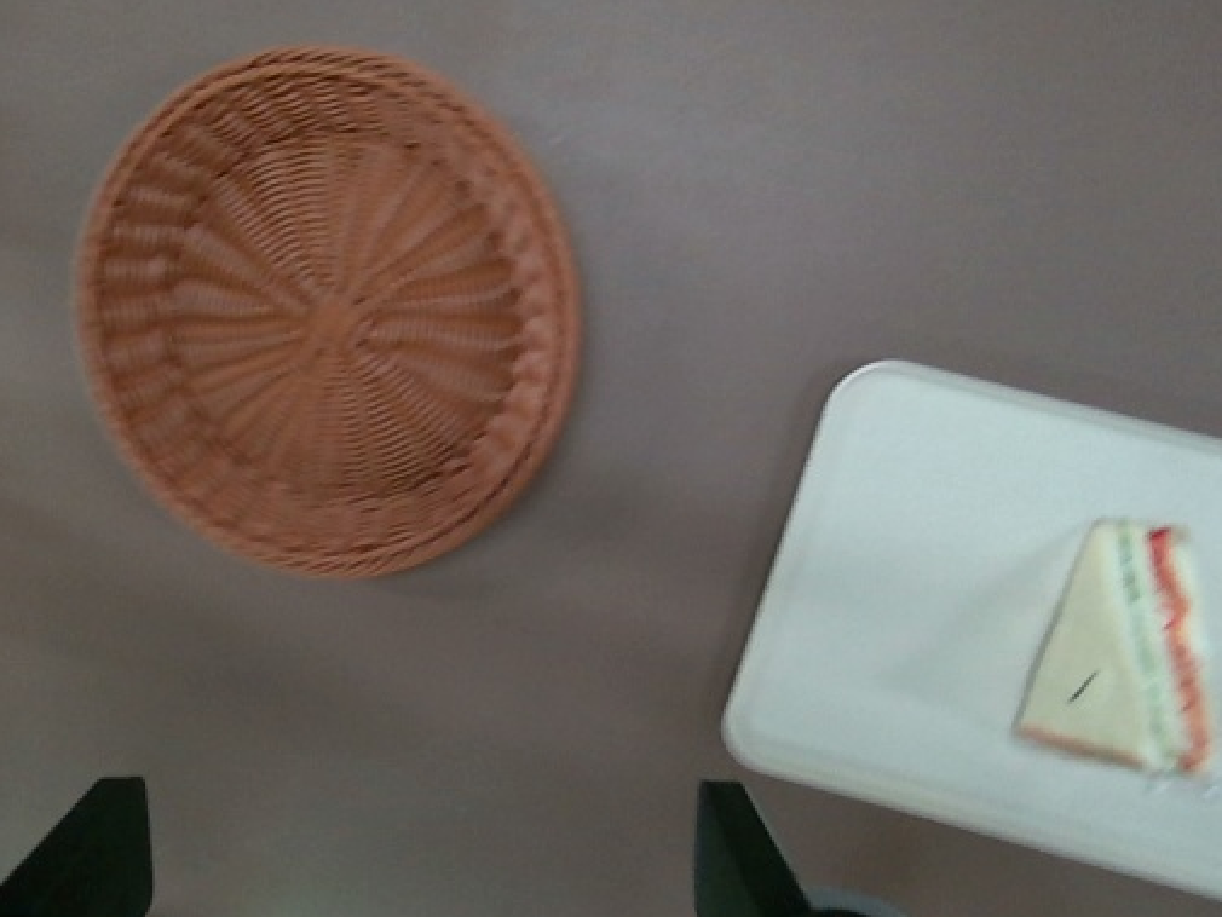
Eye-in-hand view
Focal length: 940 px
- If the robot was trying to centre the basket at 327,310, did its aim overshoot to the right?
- Yes.
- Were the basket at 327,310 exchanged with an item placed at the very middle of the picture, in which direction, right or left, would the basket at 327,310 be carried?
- Right.
